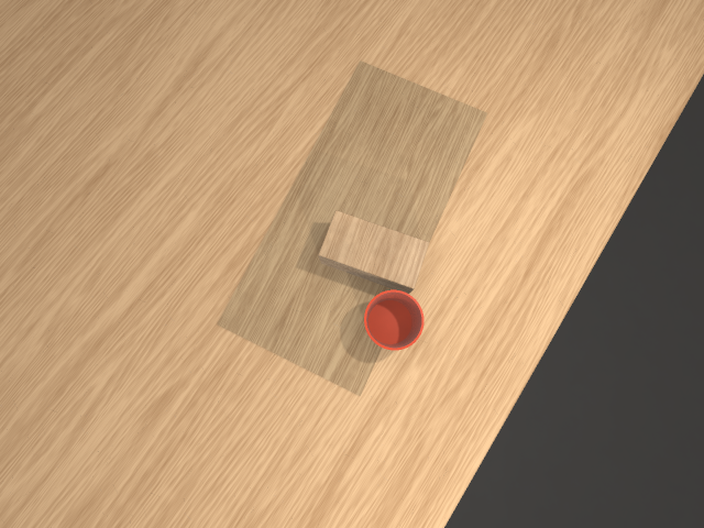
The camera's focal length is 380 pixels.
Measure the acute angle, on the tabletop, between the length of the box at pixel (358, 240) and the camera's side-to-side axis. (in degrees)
20°

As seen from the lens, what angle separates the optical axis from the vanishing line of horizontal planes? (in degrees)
78°

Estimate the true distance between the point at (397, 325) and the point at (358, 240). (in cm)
12 cm

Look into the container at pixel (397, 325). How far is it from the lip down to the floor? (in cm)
5 cm

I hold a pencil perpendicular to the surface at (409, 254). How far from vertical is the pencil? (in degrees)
0°

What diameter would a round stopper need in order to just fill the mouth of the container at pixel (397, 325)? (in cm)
6 cm

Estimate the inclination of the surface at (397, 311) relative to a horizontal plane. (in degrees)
0°

